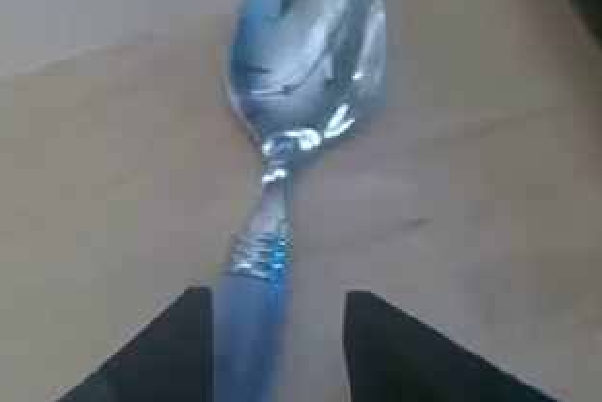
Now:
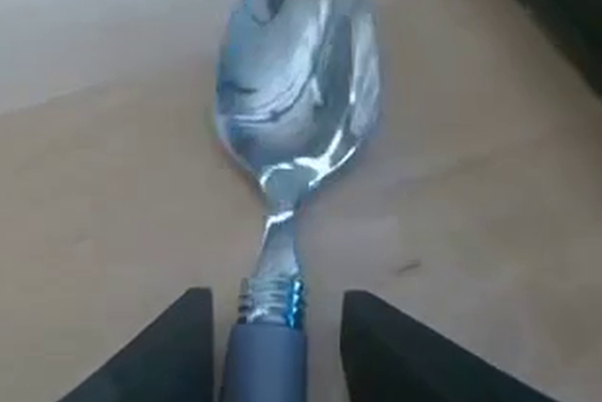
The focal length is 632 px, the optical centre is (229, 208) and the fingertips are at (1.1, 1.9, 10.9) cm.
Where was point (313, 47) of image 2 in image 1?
[328, 27]
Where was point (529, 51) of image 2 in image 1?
[551, 19]
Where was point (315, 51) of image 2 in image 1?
[330, 32]
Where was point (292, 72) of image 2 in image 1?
[306, 51]
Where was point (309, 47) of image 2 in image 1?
[325, 26]
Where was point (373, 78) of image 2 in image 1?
[381, 56]
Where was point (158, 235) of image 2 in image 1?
[166, 192]
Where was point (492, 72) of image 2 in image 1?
[512, 39]
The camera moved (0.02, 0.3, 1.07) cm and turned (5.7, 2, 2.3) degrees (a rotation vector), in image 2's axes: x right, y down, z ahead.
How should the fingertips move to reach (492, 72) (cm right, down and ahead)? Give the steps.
In image 1: (512, 39)
Lens distortion: small
Corrected for the turn = (512, 39) rotated by (-5.7, -2, -2.3) degrees = (475, 96)
Parallax in y = 96 − 72 = 24 px
Pixels from centre = 96 − 208 = -112 px
Depth = (focal length × move down − pixels from centre × move ahead) / parallax = (632 × 0.3 − (-112) × 1.07) / 24 = (189.6 − (-119.84)) / 24 = 309.44 / 24 = 12.9 cm
Right of the camera = (x − centre x) × depth / focal length = (492 − 229) × 12.9 / 632 = 5.4 cm
Down from the camera = (y − centre y) × depth / focal length = (72 − 208) × 12.9 / 632 = -2.8 cm
Offset = (right, down, depth) − fingertips = (5.4, -2.8, 12.9) − (1.1, 1.9, 10.9) = (4.3, -4.7, 2.0) cm
If I closed now, would that point be between the fingertips? no
